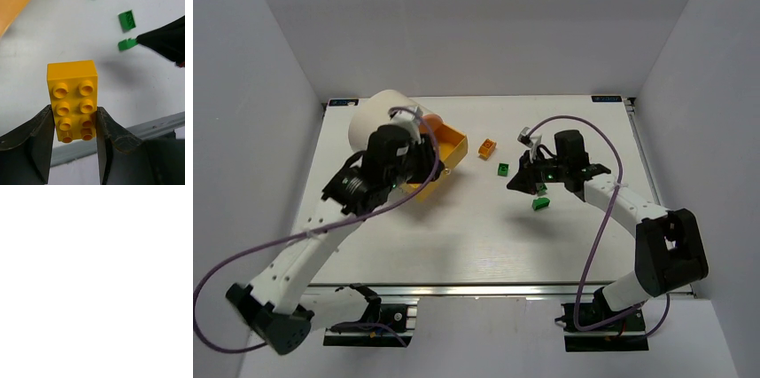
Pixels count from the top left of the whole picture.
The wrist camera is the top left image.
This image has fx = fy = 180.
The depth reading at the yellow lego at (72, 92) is 12.5 centimetres.
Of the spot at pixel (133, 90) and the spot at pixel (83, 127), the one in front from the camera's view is the spot at pixel (83, 127).
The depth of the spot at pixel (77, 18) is 41.5 centimetres.
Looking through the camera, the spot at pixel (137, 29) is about 53.3 centimetres away.
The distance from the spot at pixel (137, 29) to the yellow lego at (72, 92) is 46.9 centimetres.
